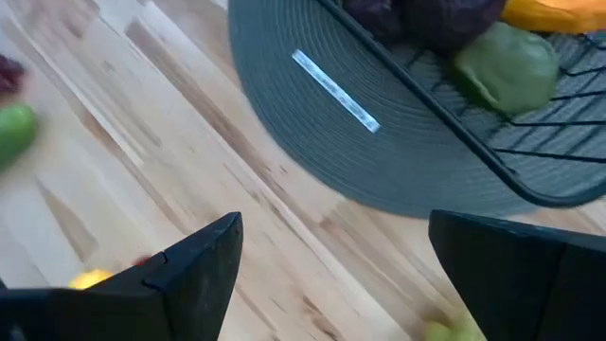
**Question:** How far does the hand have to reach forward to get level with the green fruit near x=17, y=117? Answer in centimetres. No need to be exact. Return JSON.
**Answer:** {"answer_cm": 22}

